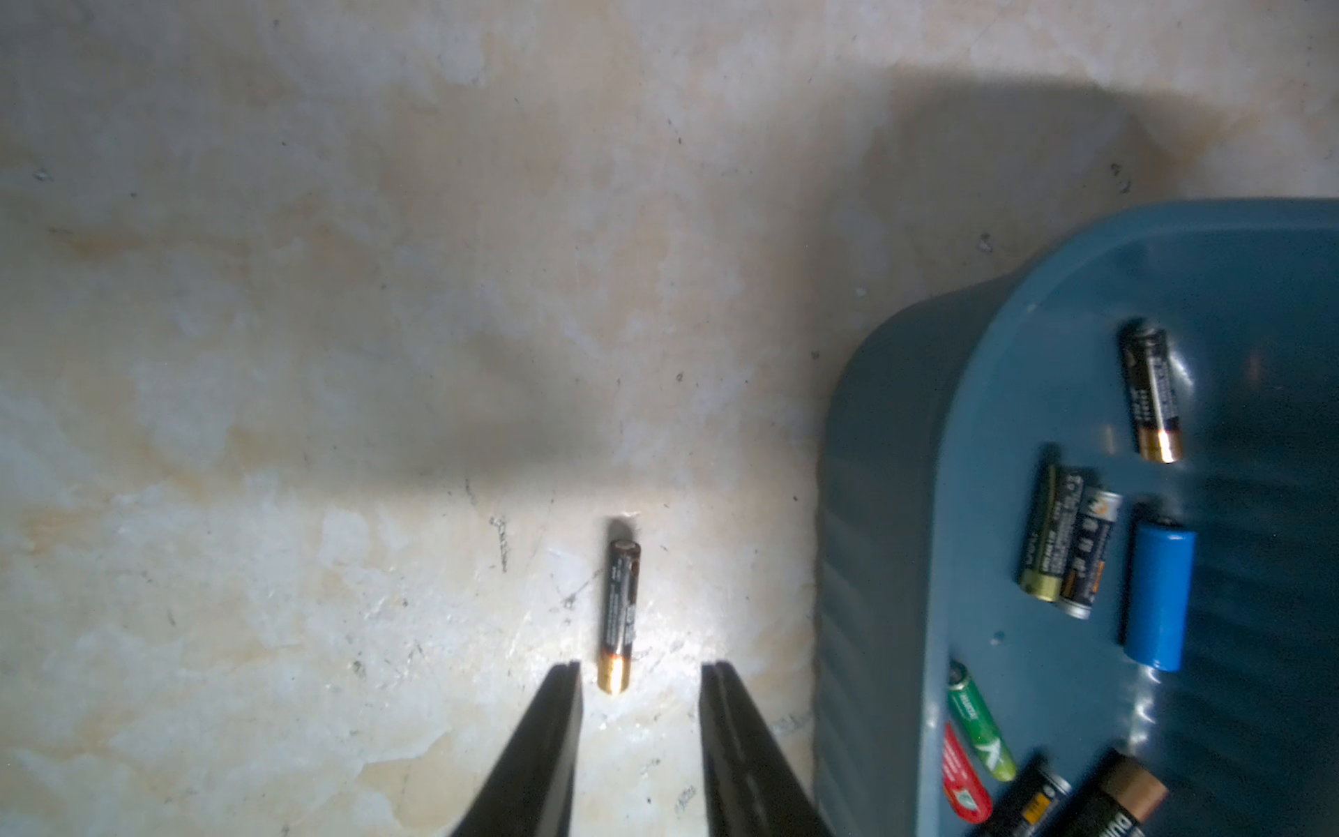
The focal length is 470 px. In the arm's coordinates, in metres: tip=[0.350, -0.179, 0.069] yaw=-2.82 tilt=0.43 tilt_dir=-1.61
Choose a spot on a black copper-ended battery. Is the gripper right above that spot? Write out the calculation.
Black copper-ended battery: at (625, 553)
Going straight down, the gripper lands at: (630, 589)
Offset right in the image: about -0.001 m
Offset up in the image: about 0.011 m
Image right, in the arm's axes = (cos(yaw), sin(yaw)) = (cos(-2.82), sin(-2.82)) = (-0.949, -0.316)
Image up, in the arm's axes = (-sin(yaw), cos(yaw)) = (0.316, -0.949)
Move = offset right * image right + offset up * image up = -0.001 * (-0.949, -0.316) + 0.011 * (0.316, -0.949) = (0.004, -0.010) m
New position = tip + move = (0.350, -0.179) + (0.004, -0.010) = (0.354, -0.189) m
Length of the move = sqrt(0.004^2 + (-0.010)^2) = 0.011 m
Lined up (within 0.02 m)? 0.011 < 0.02, so yes
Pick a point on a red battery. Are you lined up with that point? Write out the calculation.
Red battery: at (964, 789)
Going straight down, the gripper lands at: (630, 589)
Offset right in the image: about 0.112 m
Offset up in the image: about -0.071 m
Image right, in the arm's axes = (cos(yaw), sin(yaw)) = (cos(-2.82), sin(-2.82)) = (-0.949, -0.316)
Image up, in the arm's axes = (-sin(yaw), cos(yaw)) = (0.316, -0.949)
Move = offset right * image right + offset up * image up = 0.112 * (-0.949, -0.316) + (-0.071) * (0.316, -0.949) = (-0.129, 0.032) m
New position = tip + move = (0.350, -0.179) + (-0.129, 0.032) = (0.221, -0.147) m
Length of the move = sqrt((-0.129)^2 + 0.032^2) = 0.133 m
Lined up (within 0.02 m)? 0.133 >= 0.02, so no
